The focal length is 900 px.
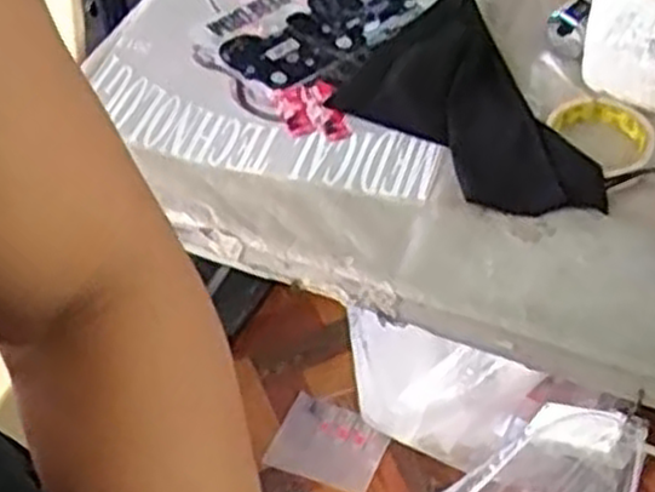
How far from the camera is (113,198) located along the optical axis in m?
0.340

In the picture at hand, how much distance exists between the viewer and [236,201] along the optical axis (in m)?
0.759

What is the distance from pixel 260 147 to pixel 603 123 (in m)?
0.303

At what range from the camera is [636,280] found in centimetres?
69.7

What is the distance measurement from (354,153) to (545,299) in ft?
0.741

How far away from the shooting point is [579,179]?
762 millimetres

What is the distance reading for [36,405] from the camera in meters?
0.337

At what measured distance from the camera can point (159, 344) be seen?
34.5 centimetres

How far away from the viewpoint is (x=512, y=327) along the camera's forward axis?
2.190 feet

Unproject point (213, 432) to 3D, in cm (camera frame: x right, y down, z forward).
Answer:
(-4.4, 7.3, 35.0)

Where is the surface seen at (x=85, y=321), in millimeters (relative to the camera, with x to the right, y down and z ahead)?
(-88, 28, 335)

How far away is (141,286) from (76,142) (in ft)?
0.189

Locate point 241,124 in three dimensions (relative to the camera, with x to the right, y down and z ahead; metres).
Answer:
(-0.075, -0.105, 0.821)

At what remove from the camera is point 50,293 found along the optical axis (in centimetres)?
32.7

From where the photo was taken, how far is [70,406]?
1.099 feet
